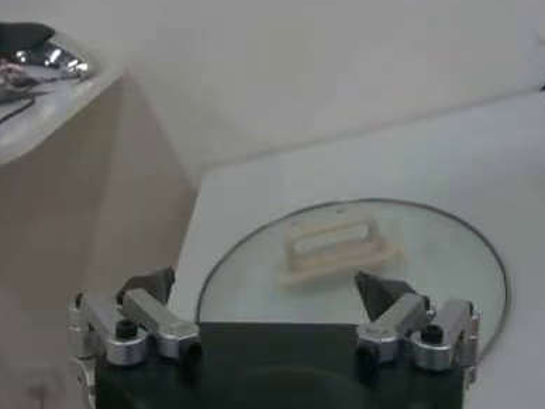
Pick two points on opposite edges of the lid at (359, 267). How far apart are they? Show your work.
Actual span ≈ 27.8 cm
Opposite edges: (229, 253), (507, 283)
Apparent span = √((507 - 229)² + (283 - 253)²) = 280 px
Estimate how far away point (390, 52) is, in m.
0.689
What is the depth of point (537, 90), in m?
0.698
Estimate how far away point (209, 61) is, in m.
0.706
